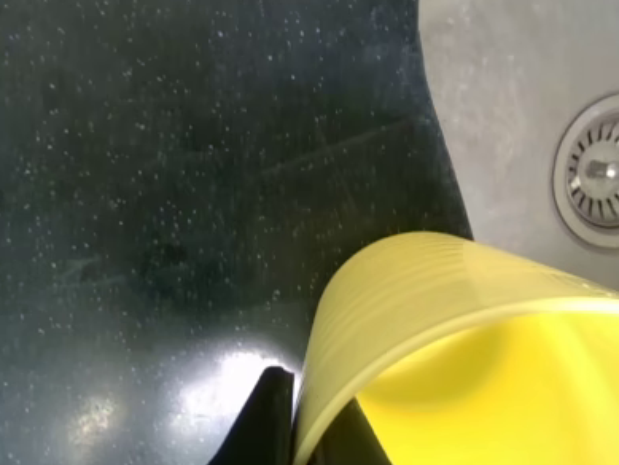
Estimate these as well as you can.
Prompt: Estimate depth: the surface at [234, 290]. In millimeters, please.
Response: approximately 143 mm

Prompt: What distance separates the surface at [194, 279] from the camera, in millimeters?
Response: approximately 140 mm

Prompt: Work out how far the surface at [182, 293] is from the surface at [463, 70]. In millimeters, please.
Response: approximately 101 mm

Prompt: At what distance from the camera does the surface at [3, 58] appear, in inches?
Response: approximately 4.9 in

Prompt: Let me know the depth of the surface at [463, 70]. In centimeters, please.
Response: approximately 15.1 cm

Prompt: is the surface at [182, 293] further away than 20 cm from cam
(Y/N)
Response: N

